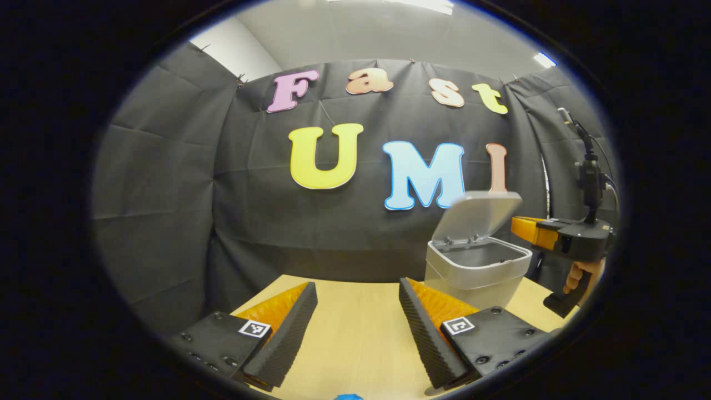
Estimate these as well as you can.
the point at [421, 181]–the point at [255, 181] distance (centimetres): 76.2
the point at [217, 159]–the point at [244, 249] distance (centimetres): 59.1
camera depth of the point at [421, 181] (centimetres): 70.7
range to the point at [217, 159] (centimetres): 75.4
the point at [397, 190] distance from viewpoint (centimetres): 72.5
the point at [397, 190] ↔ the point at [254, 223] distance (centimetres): 69.2
